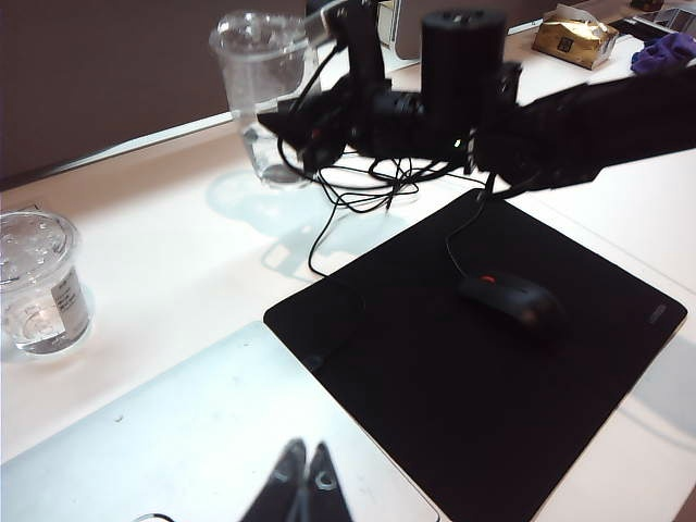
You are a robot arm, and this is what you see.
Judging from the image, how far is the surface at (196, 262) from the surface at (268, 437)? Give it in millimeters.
229
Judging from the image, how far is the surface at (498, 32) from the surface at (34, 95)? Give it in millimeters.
492
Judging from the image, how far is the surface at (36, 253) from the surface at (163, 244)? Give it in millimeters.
173
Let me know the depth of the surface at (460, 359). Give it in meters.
0.464
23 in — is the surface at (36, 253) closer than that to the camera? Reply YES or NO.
YES
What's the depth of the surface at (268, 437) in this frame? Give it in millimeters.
382
